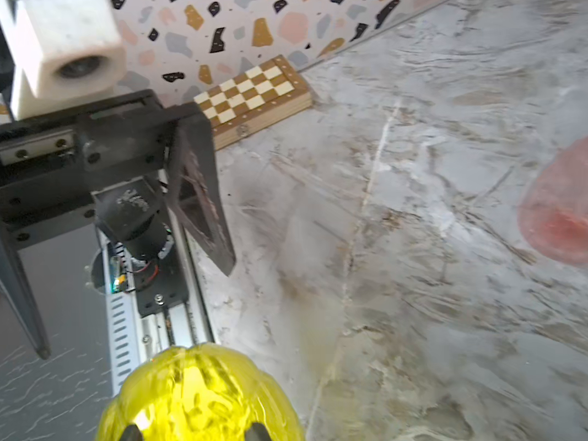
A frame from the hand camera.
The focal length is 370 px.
camera depth of point x=450, y=414:
14.8 inches
estimated depth of point x=334, y=210:
20.4 inches
point x=296, y=28 distance from viewpoint:
29.0 inches
camera range to point x=172, y=392:
3.8 inches
point x=334, y=210 ↔ point x=389, y=151 distance:
4.5 inches
point x=510, y=199 camera depth:
19.7 inches
distance camera to point x=17, y=427:
14.9 inches
distance between point x=510, y=199 and point x=450, y=414:
9.6 inches
